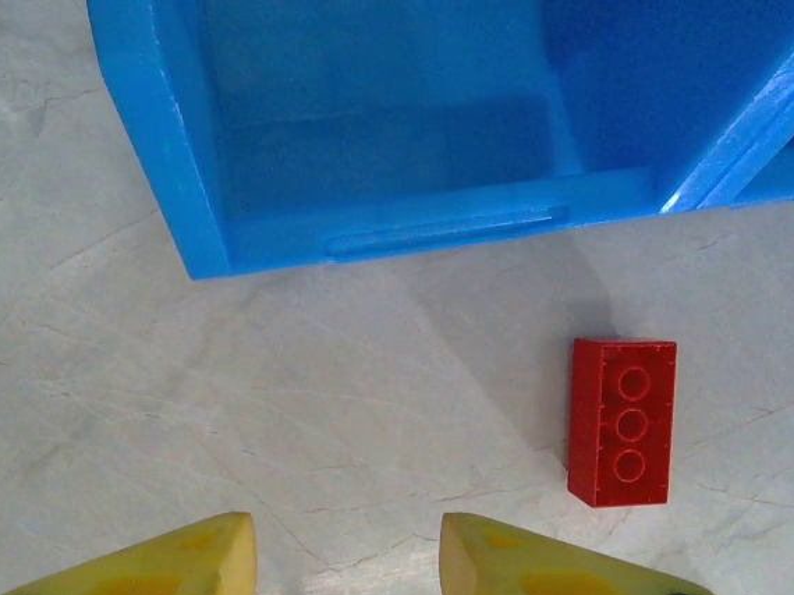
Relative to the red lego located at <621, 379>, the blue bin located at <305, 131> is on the left in the image.
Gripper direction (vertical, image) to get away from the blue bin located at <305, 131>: down.
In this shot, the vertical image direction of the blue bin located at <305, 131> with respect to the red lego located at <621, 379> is up.
